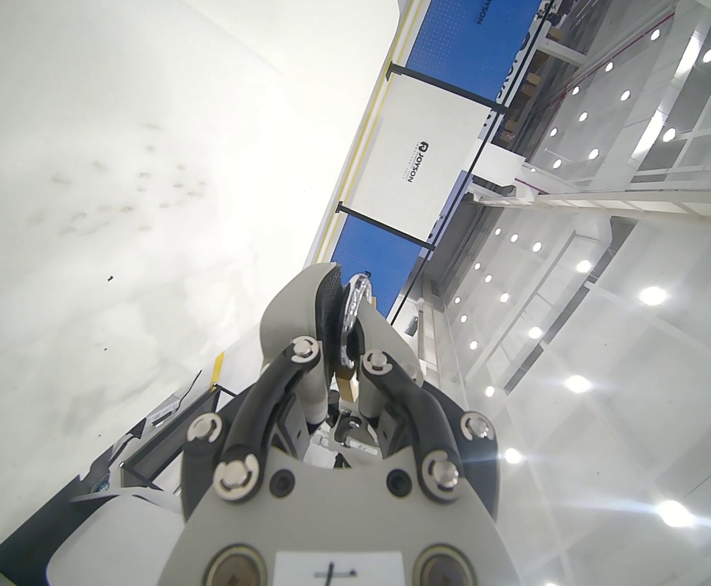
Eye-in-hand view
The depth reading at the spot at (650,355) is 3.4m.
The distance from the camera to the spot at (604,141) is 4.5m.
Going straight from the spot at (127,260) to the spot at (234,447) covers 0.2m.
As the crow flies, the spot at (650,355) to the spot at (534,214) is 4.0m.
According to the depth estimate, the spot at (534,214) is 6.4m from the camera.
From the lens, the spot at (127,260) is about 0.2m away.
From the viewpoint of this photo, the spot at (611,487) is 3.3m away.
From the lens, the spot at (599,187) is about 4.3m away.
